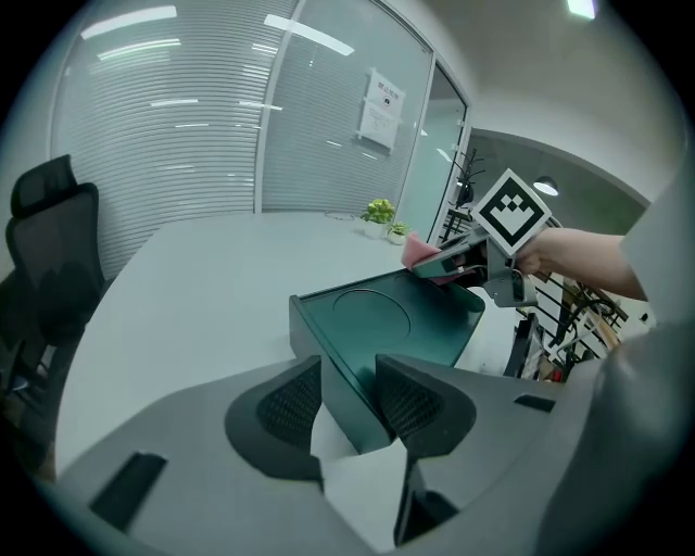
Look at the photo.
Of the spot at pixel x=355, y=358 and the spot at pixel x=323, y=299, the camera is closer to the spot at pixel x=355, y=358.
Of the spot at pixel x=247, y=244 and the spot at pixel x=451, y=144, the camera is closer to the spot at pixel x=247, y=244.
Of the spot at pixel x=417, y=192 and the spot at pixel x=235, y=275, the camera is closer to the spot at pixel x=235, y=275.
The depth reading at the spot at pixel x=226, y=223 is 0.532 m.
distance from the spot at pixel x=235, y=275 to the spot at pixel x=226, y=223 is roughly 0.409 m
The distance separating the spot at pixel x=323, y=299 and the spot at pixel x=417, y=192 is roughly 1.786 m.
